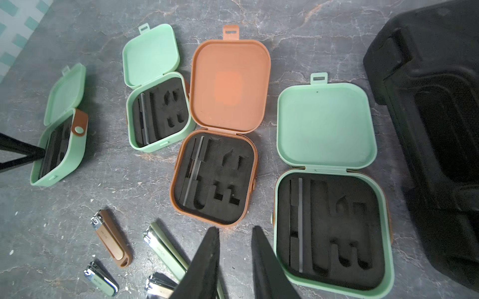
1. Going by the photo, to move the brown-handled clipper at (102,222) to where the large black tool case at (421,61) is, would you go right or left?
right
2. Answer down or up: on screen, which way is the large black tool case at (421,61) from the mint-handled clipper at (155,239)?
up
3. The large black tool case at (421,61) is fixed in place; which horizontal direction should the mint-handled clipper at (155,239) be shifted to reach it?
right
4. The large black tool case at (421,61) doesn't move, so does the brown-handled clipper at (102,222) have to travel farther from the camera or closer to the camera to get to it?
closer
5. Is the mint-handled clipper at (155,239) at a larger or smaller distance from the camera than the large black tool case at (421,61)? Say farther or closer.
farther
6. To get the large black tool case at (421,61) onto the brown-handled clipper at (102,222), is the required image direction down or up?
down
